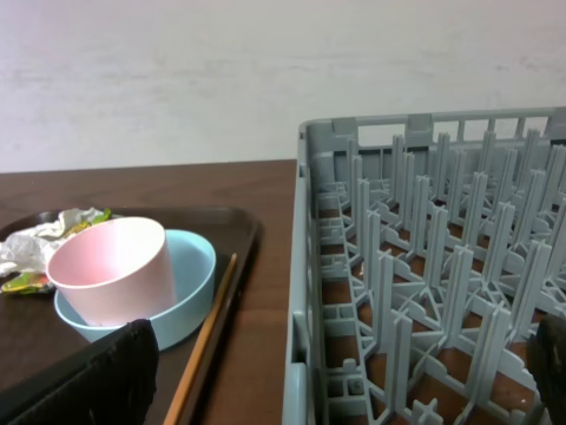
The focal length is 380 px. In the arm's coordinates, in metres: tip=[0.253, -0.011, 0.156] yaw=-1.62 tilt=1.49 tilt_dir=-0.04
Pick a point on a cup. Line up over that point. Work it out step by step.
Cup: at (109, 267)
Where the gripper would land: below the image
Offset right in the image ≈ -0.181 m
Offset up in the image ≈ 0.165 m
Image right, in the arm's axes = (cos(yaw), sin(yaw)) = (cos(-1.62), sin(-1.62)) = (-0.049, -0.999)
Image up, in the arm's axes = (-sin(yaw), cos(yaw)) = (0.999, -0.049)
Move = offset right · image right + offset up · image up = -0.181 · (-0.049, -0.999) + 0.165 · (0.999, -0.049) = (0.174, 0.173) m
Goal = tip + move = (0.253, -0.011) + (0.174, 0.173) = (0.427, 0.162) m
Distance to move = √(0.174² + 0.173²) = 0.245 m
Lined up before moving (within 0.02 m)? 0.245 ≥ 0.02, so no
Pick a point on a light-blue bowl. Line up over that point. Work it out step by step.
Light-blue bowl: at (177, 322)
Where the gripper would land: below the image
Offset right in the image ≈ -0.124 m
Offset up in the image ≈ 0.135 m
Image right, in the arm's axes = (cos(yaw), sin(yaw)) = (cos(-1.62), sin(-1.62)) = (-0.049, -0.999)
Image up, in the arm's axes = (-sin(yaw), cos(yaw)) = (0.999, -0.049)
Move = offset right · image right + offset up · image up = -0.124 · (-0.049, -0.999) + 0.135 · (0.999, -0.049) = (0.141, 0.117) m
Goal = tip + move = (0.253, -0.011) + (0.141, 0.117) = (0.394, 0.106) m
Distance to move = √(0.141² + 0.117²) = 0.183 m
Lined up before moving (within 0.02 m)? 0.183 ≥ 0.02, so no
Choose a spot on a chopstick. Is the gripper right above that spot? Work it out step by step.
Chopstick: at (195, 360)
Where the gripper would land: below the image
Offset right in the image ≈ -0.111 m
Offset up in the image ≈ 0.119 m
Image right, in the arm's axes = (cos(yaw), sin(yaw)) = (cos(-1.62), sin(-1.62)) = (-0.049, -0.999)
Image up, in the arm's axes = (-sin(yaw), cos(yaw)) = (0.999, -0.049)
Move = offset right · image right + offset up · image up = -0.111 · (-0.049, -0.999) + 0.119 · (0.999, -0.049) = (0.124, 0.105) m
Goal = tip + move = (0.253, -0.011) + (0.124, 0.105) = (0.377, 0.094) m
Distance to move = √(0.124² + 0.105²) = 0.162 m
Lined up (within 0.02 m)? 0.162 ≥ 0.02, so no
